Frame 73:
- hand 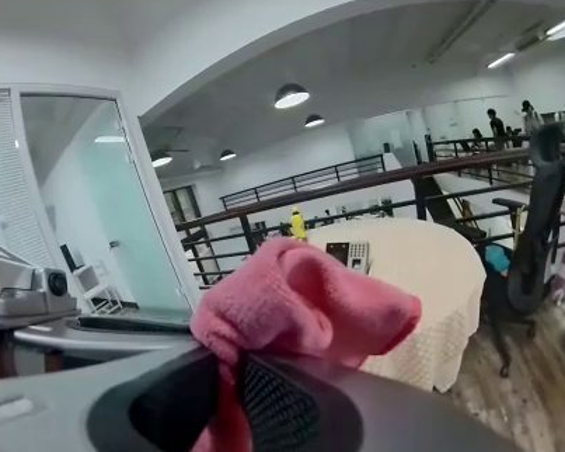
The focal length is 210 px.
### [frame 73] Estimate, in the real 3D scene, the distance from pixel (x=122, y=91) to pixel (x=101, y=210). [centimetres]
147 cm

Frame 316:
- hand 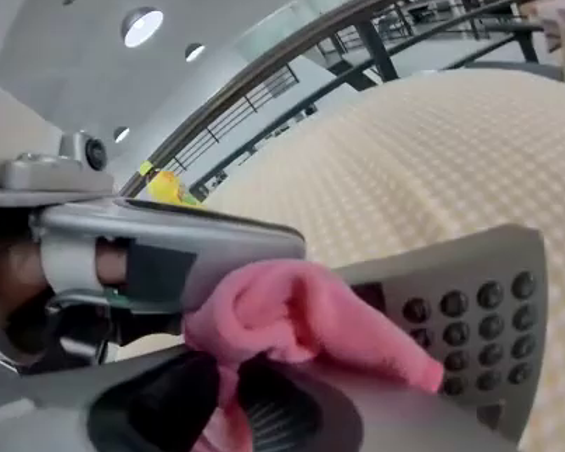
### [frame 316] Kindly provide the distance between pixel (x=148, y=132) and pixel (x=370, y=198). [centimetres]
779 cm

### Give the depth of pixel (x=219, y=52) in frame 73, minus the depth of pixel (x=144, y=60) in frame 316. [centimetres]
-238 cm

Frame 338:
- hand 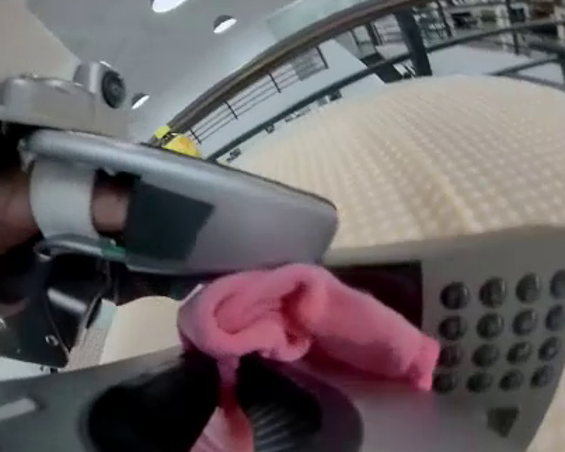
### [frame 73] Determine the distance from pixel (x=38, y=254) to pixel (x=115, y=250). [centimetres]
157 cm

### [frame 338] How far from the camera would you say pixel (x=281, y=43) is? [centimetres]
66 cm

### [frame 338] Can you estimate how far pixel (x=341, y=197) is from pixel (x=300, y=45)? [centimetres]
70 cm

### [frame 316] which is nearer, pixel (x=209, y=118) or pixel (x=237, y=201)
pixel (x=237, y=201)

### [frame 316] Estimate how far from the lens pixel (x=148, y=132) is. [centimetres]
585 cm

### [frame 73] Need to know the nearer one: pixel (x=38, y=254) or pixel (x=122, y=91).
pixel (x=38, y=254)

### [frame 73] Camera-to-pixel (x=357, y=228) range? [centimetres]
134 cm

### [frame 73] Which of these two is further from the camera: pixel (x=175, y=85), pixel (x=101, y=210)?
pixel (x=101, y=210)

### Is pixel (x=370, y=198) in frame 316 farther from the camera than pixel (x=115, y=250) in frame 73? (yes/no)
no

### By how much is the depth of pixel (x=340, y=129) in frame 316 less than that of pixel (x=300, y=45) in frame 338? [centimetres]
18 cm

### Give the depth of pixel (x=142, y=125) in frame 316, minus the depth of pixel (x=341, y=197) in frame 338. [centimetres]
528 cm

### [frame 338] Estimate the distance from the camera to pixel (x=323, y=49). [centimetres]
504 cm

